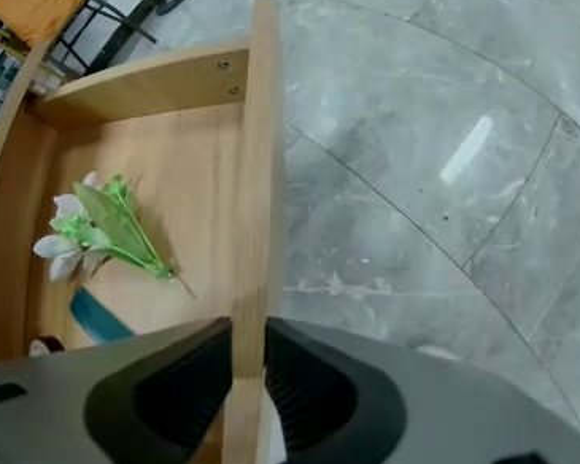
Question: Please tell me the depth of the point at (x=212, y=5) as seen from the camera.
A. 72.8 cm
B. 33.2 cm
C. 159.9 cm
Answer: A

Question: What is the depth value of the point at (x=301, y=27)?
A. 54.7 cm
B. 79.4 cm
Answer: A

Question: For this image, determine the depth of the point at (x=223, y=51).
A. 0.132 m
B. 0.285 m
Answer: A

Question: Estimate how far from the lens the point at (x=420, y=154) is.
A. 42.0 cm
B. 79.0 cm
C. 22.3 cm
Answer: A

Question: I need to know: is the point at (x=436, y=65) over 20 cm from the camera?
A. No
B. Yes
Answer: B

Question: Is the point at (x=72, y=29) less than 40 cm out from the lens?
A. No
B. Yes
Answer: A

